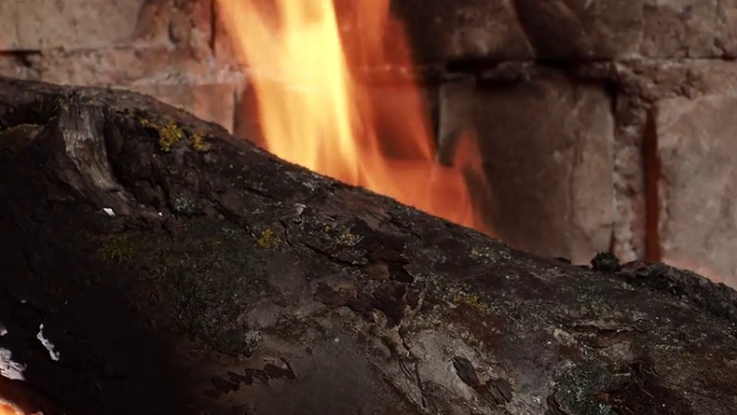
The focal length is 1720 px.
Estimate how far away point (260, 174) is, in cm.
40.6
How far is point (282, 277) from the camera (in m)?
0.381
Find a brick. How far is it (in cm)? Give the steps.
Location: (541, 159)
Endpoints: (491, 83), (598, 250)
Apparent size = √((598 - 491)² + (250 - 83)²) = 198 px
Physical size ≈ 6.2 cm
Depth = focal length · physical size / apparent size = 1720 · 6.2 / 198 = 53.9 cm
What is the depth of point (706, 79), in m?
0.533
